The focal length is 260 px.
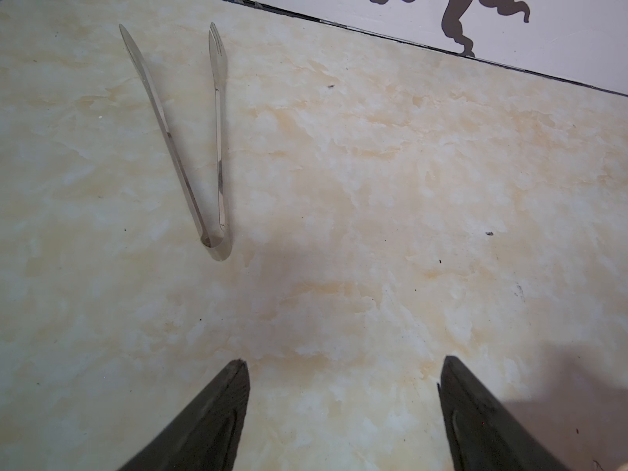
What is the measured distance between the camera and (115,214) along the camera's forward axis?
22.6 centimetres

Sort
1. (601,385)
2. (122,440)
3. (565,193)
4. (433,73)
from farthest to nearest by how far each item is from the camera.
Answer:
(433,73) > (565,193) > (601,385) > (122,440)

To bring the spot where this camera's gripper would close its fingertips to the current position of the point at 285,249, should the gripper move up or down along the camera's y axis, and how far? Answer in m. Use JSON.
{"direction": "up", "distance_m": 0.037}

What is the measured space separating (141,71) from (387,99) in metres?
0.270

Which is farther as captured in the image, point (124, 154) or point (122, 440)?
point (124, 154)

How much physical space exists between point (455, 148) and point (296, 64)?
219 millimetres

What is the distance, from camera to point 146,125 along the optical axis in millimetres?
264

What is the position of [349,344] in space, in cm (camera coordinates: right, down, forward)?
(2.8, 7.7, 20.0)

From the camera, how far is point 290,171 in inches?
10.19

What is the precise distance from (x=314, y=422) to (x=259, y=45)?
377mm

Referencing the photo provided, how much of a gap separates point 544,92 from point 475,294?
1.204ft

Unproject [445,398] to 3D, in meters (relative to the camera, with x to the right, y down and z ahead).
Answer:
(0.043, 0.050, 0.083)

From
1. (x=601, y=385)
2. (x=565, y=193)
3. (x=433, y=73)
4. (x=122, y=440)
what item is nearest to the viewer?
(x=122, y=440)

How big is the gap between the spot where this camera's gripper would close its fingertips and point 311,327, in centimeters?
10.9

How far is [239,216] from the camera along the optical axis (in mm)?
235

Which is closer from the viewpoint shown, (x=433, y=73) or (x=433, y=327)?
(x=433, y=327)

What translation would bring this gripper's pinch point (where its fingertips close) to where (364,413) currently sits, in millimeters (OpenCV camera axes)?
(26, 67, 88)

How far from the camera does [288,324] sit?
0.666ft

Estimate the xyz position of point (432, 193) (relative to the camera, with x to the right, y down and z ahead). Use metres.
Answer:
(0.127, -0.042, 0.265)

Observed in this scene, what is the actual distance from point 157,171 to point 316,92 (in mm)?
187

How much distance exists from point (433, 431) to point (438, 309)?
0.266 ft

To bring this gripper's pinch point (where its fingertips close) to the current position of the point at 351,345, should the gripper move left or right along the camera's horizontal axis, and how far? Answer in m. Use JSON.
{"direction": "right", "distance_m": 0.019}

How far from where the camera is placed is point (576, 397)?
197 mm

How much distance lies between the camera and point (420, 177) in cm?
27.2

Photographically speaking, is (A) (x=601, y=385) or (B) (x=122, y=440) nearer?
(B) (x=122, y=440)

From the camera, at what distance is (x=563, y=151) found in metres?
0.316

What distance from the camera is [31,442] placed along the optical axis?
16.9cm
